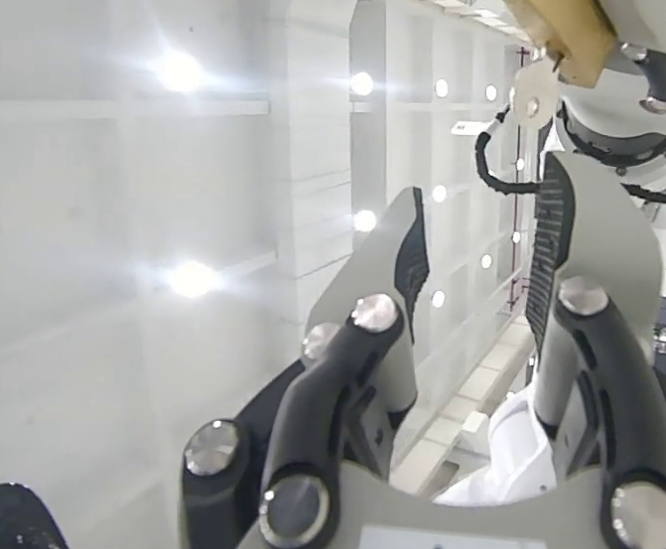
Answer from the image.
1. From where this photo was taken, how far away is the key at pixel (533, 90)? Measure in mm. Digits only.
143
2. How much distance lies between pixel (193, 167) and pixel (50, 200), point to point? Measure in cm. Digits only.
103
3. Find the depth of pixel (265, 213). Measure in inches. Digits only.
189
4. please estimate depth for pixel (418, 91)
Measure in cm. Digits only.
546
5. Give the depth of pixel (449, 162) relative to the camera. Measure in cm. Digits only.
611
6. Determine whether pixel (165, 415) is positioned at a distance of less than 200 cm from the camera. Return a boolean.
false
